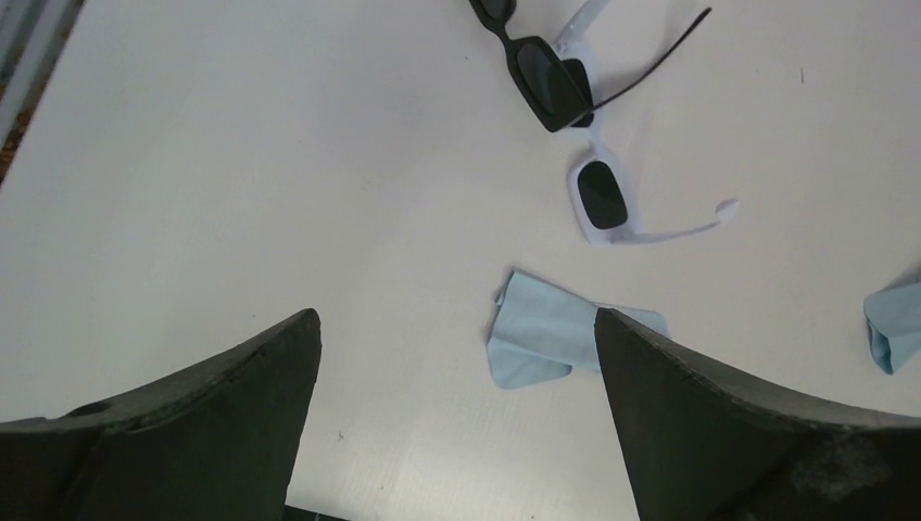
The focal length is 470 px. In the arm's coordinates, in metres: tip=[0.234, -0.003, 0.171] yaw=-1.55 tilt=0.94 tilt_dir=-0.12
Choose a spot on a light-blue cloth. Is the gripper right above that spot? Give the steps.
Light-blue cloth: pixel (542, 337)
Where the gripper would land: (413, 302)
Offset right in the image ≈ 0.089 m
Offset up in the image ≈ -0.025 m
Image right, in the arm's axes = (cos(yaw), sin(yaw)) = (cos(-1.55), sin(-1.55)) = (0.021, -1.000)
Image up, in the arm's axes = (-sin(yaw), cos(yaw)) = (1.000, 0.021)
Move = offset right × image right + offset up × image up = 0.089 × (0.021, -1.000) + (-0.025) × (1.000, 0.021) = (-0.023, -0.090) m
Target = tip + move = (0.234, -0.003) + (-0.023, -0.090) = (0.211, -0.093) m
Distance to move = √((-0.023)² + (-0.090)²) = 0.093 m
Lined up (within 0.02 m)? 0.093 ≥ 0.02, so no
